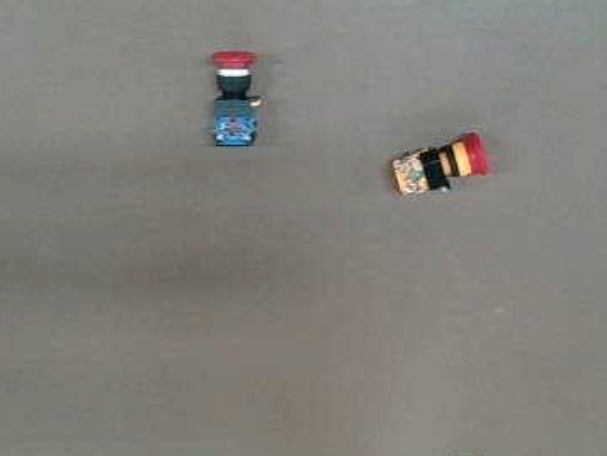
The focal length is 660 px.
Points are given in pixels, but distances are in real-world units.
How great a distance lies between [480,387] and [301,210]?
0.250 meters

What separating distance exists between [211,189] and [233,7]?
16.1cm

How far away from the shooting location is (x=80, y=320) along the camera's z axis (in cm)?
64.6

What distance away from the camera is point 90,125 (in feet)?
1.948

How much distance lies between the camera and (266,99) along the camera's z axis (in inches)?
22.89

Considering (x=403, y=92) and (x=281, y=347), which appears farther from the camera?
(x=281, y=347)

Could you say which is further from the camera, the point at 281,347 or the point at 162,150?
the point at 281,347

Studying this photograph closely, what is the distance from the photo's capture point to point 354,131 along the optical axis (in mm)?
586

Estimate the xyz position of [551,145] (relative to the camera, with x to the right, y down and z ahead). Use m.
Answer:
(0.219, -0.073, 0.581)

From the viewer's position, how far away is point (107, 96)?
1.923 ft

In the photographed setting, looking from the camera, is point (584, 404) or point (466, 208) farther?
point (584, 404)

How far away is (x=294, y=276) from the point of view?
0.624 m

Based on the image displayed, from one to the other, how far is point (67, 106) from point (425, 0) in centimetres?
32.8

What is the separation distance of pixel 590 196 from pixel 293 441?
14.70 inches

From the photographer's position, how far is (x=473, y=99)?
0.574m

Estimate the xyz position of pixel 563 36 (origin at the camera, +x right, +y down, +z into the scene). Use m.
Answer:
(0.220, -0.162, 0.557)

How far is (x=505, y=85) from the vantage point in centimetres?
57.0

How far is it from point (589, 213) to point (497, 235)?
0.084 m

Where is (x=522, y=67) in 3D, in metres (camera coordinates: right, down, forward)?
(0.188, -0.138, 0.565)

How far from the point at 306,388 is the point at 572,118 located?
0.354m

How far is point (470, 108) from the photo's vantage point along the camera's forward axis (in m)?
0.576
